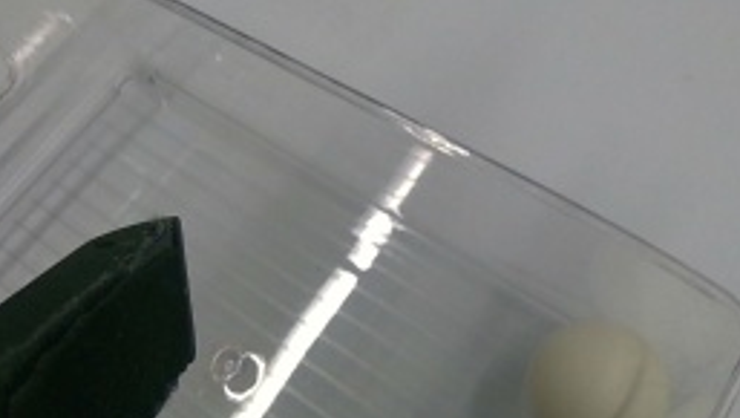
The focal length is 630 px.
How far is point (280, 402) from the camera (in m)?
0.216
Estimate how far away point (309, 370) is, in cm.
21.9
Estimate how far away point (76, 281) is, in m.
0.069
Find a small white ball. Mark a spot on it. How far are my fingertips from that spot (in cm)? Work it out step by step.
Where the fingertips would meet: at (493, 240), depth ≈ 11.4 cm
Small white ball: at (594, 390), depth ≈ 16.8 cm
Ahead = object depth - fingertip depth = 16.8 - 11.4 = 5.4 cm
Right of the fingertips ≈ 3.2 cm
Down from the fingertips ≈ 4.4 cm
Straight-line distance = √(ahead² + right² + down²) = √(5.4² + 3.2² + 4.4²) = 7.7 cm
